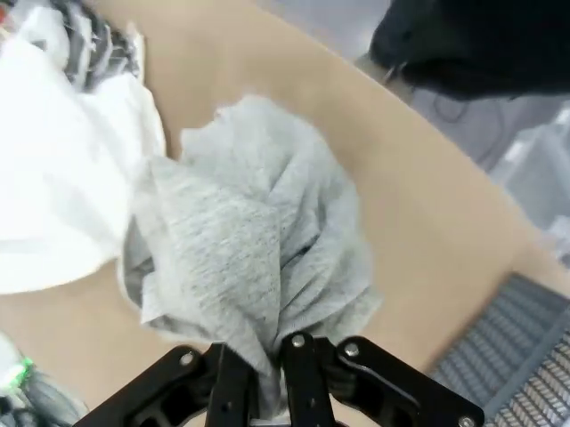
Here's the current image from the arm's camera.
### Give an estimate of the distance between the spot at pixel (137, 50) and the grey cloth near (248, 268). I need it in mm. Return JSON.
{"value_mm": 275}

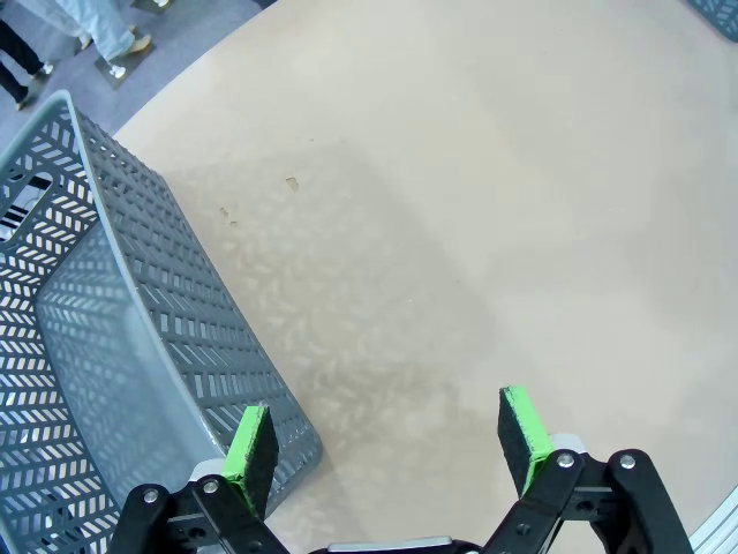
### Give an estimate of the distance between the bare tan table near (484, 173) and the spot at pixel (447, 106). I need it in mm. Return JSON.
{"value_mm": 61}

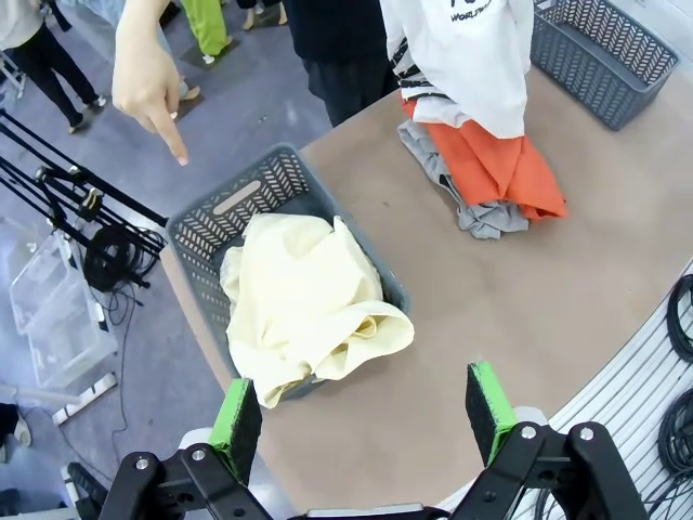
### Give an estimate of the distance between the pale yellow garment near (309, 310) and the spot at pixel (198, 322). I need it in mm. Return JSON.
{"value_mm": 248}

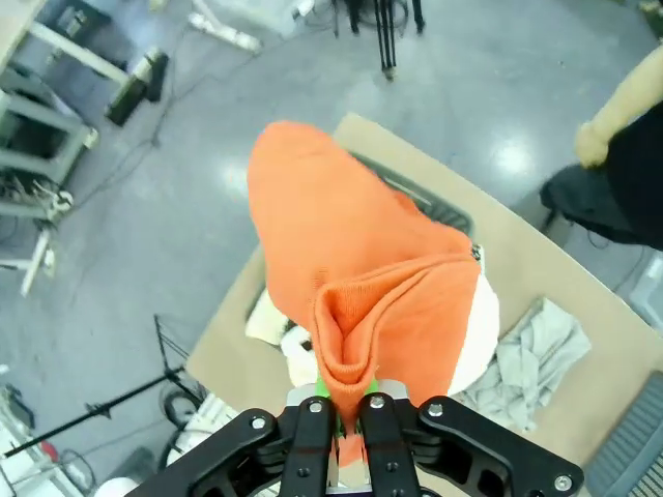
### Give an estimate of the distance between the spot at pixel (135, 88) and the spot at pixel (207, 173). I need it in mm. Return JSON.
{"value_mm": 674}

